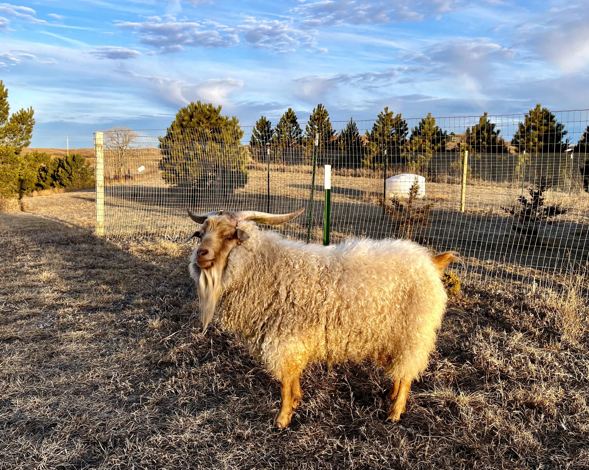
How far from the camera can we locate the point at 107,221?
970 centimetres

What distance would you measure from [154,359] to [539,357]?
3.71 meters

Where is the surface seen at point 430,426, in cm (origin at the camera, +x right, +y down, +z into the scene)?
(102, 144, 290)

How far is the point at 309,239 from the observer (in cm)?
611

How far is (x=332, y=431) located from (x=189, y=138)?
27.6ft

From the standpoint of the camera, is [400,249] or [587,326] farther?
[587,326]

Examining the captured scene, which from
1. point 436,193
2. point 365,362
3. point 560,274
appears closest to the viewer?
point 365,362

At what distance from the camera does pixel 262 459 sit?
2584 millimetres

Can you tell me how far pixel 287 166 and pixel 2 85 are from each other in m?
12.2

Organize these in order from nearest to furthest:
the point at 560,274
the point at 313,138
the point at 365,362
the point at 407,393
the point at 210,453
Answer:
the point at 210,453
the point at 407,393
the point at 365,362
the point at 560,274
the point at 313,138

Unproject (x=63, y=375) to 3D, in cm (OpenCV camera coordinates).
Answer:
(-212, 128, 352)

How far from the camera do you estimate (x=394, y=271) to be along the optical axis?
9.91 ft

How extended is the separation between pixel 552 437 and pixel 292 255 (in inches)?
90.7

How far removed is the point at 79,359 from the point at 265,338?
2156mm

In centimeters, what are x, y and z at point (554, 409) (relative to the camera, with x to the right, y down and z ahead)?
(203, 136, 300)

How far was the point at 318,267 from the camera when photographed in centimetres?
307

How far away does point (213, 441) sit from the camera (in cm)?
272

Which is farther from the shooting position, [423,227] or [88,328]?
[423,227]

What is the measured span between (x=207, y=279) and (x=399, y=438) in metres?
1.84

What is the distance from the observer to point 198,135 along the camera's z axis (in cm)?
964

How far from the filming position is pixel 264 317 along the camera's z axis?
3.01 metres

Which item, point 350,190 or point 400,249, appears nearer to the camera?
point 400,249

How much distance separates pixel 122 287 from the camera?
5.65 m
